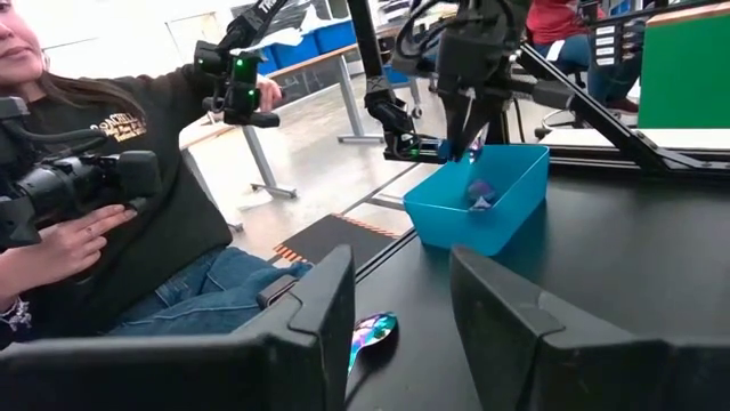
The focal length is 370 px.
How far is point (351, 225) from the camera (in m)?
2.548
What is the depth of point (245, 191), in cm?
378.7
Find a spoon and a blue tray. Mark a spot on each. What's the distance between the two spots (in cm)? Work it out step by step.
Spoon: at (376, 325), depth ≈ 37.2 cm
Blue tray: at (510, 166), depth ≈ 55.7 cm
Offset across the image ≈ 27.5 cm
Depth offset = 55.7 - 37.2 = 18.5 cm
Distance = √(offset across the image² + depth offset²) = √(27.5² + 18.5²) = 33.1 cm
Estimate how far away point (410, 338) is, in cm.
36.1
